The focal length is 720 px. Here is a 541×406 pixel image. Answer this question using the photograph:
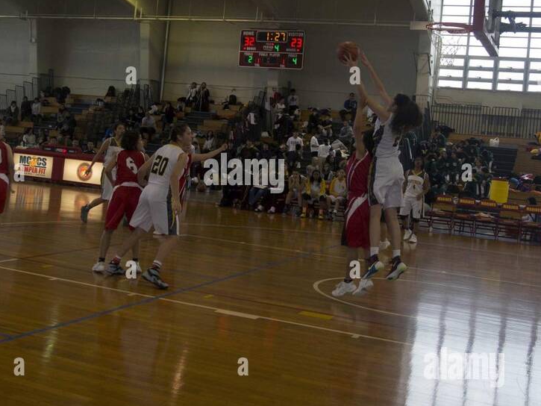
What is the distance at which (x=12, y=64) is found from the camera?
97.1ft

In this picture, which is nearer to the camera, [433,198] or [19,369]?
[19,369]

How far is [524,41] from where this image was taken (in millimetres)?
24228

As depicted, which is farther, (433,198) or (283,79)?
(283,79)

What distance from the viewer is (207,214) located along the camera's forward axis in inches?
606

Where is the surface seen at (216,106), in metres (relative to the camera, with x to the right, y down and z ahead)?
(-1.99, -3.51, 26.14)

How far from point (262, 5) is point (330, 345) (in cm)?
1967

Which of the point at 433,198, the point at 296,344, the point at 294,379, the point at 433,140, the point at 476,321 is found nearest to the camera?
the point at 294,379

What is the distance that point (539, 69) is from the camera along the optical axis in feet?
78.5

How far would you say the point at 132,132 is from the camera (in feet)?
23.8

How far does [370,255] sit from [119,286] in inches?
94.6

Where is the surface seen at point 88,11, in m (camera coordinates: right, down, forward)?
(-7.28, -7.65, 28.56)

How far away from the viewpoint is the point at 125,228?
11334mm

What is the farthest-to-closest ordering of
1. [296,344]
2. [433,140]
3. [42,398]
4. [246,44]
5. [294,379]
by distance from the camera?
[246,44] > [433,140] > [296,344] > [294,379] > [42,398]

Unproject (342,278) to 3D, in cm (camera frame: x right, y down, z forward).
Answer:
(84, 90, 855)

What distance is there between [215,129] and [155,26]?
18.1 feet

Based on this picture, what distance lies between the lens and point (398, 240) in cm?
684

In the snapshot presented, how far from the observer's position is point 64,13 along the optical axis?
1136 inches

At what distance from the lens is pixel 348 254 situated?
428 inches

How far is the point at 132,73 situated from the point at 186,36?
8.43ft

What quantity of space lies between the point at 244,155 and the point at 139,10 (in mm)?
9886

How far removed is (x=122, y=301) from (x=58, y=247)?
296 centimetres

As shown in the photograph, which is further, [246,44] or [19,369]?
[246,44]
